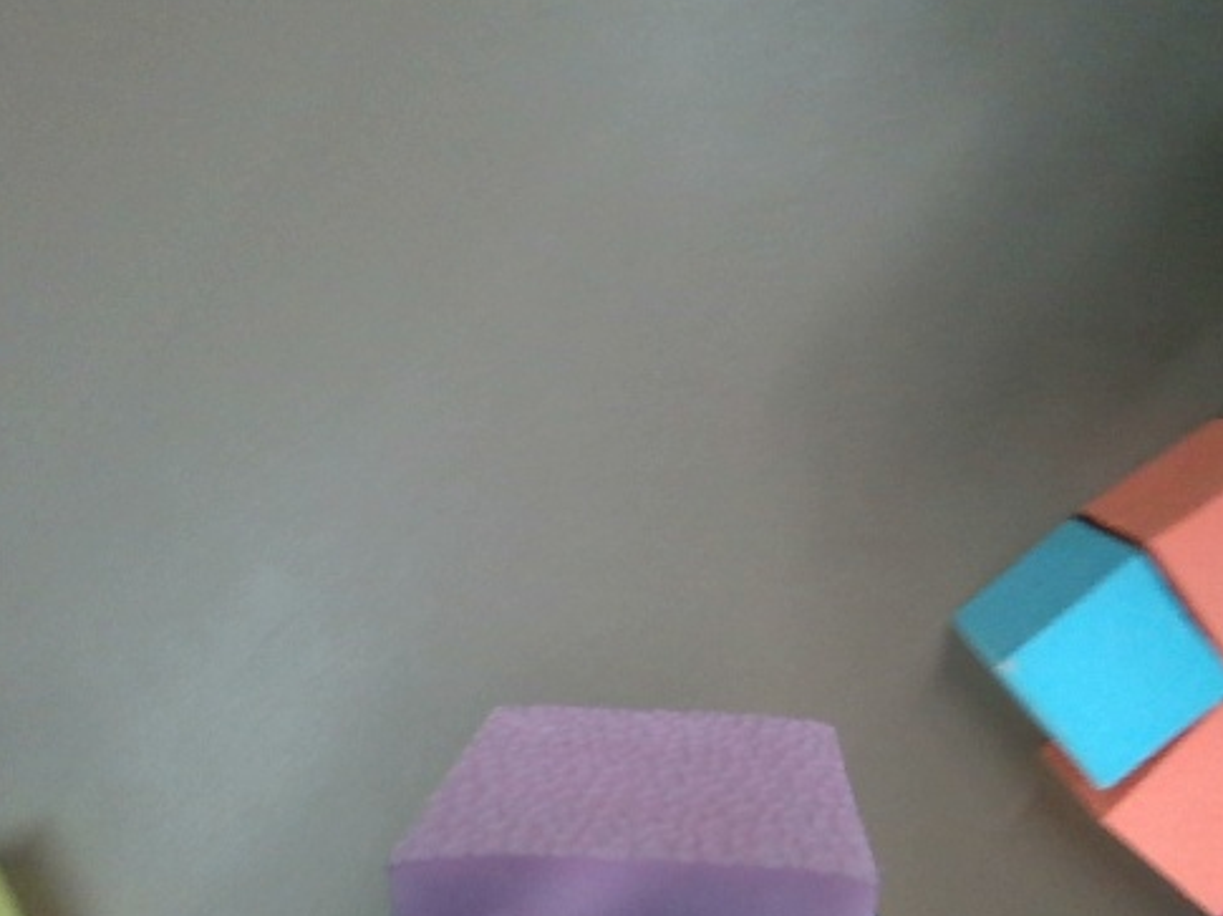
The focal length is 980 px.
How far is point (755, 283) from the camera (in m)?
0.345
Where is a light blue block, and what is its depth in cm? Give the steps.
Location: (1083, 627)
Endpoints: (1024, 559), (1171, 738)
Apparent span = √((1171 − 1024)² + (738 − 559)²) = 232 px
Actual span ≈ 8.0 cm
Distance from the camera = focal length × actual span / apparent span = 980 × 8.0 / 232 = 33.8 cm
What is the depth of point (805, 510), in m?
0.366
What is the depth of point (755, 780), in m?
0.138
